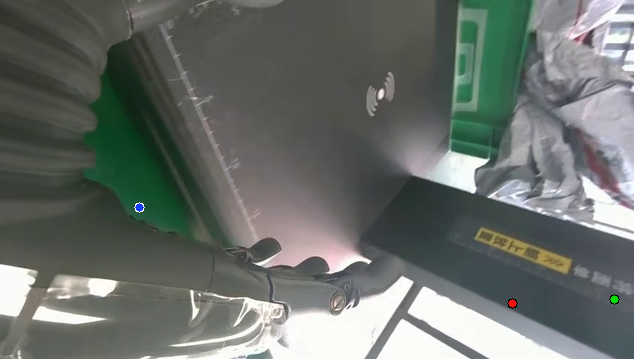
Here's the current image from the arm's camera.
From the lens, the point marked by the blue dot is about 29.9 centimetres away.
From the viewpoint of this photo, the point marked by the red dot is 32.1 centimetres away.
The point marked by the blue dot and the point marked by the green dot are 45.7 centimetres apart.
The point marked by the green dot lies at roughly 30.4 centimetres from the camera.
